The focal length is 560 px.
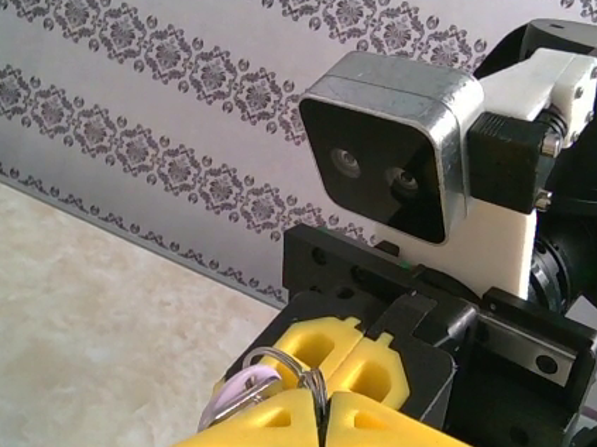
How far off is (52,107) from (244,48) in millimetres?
268

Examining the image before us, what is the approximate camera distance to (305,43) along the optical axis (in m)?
0.639

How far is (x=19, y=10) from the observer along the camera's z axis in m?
0.679

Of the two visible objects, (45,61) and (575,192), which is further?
(45,61)

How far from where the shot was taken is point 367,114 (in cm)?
13.2

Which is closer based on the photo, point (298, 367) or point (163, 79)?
point (298, 367)

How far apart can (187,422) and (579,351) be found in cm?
39.6

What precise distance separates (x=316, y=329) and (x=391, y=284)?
28mm

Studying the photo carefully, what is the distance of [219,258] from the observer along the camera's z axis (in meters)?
0.766

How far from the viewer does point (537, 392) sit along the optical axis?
0.156m

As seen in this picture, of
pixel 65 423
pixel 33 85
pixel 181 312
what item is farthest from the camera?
pixel 33 85

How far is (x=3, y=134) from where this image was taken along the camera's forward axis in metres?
0.746

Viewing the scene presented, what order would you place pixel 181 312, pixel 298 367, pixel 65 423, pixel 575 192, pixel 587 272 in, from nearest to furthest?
pixel 298 367 < pixel 575 192 < pixel 587 272 < pixel 65 423 < pixel 181 312

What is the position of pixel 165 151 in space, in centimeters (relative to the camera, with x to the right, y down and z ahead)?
(-17.0, -9.2, 71.9)

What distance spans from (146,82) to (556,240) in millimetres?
587

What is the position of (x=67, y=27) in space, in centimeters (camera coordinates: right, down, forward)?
(-28.0, -23.8, 67.8)

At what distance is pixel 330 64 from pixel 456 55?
0.143 metres

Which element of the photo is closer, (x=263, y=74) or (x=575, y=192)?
(x=575, y=192)

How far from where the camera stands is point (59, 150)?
0.742 meters

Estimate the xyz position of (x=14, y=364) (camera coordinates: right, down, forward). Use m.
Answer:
(-0.230, 0.115, 0.457)

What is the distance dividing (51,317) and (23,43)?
37.6cm

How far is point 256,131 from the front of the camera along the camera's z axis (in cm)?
68.9

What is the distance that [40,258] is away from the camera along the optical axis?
581 millimetres
